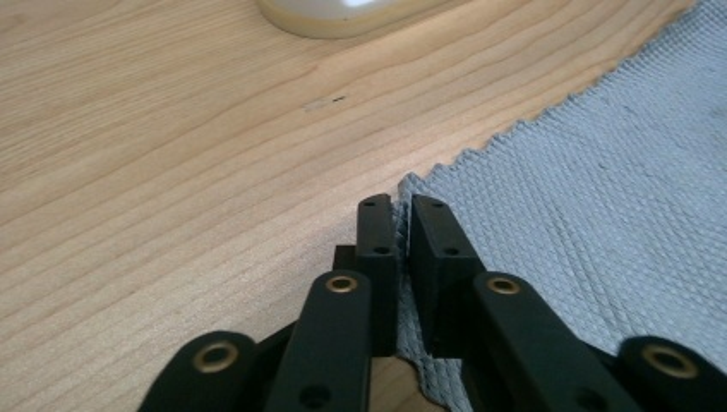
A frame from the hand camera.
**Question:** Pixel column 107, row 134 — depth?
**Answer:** The camera sees pixel column 107, row 134 at a depth of 13.2 cm.

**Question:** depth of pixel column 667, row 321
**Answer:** Pixel column 667, row 321 sits 9.1 cm from the camera.

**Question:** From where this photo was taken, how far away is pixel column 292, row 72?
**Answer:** Relative to the camera, pixel column 292, row 72 sits at a depth of 15.4 cm.

